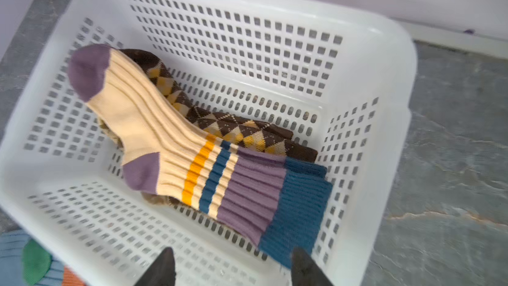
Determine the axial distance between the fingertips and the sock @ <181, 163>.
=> Approximately 5.2 inches.
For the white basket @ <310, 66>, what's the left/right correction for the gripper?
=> Maybe 2.9 inches to the right.
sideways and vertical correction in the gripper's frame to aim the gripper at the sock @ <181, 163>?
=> The alignment correction needed for the sock @ <181, 163> in the tool frame is 2.2 inches to the left and 1.3 inches down.
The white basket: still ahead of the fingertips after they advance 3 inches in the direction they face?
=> yes
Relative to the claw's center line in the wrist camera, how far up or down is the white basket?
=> Jog 2.4 inches up.
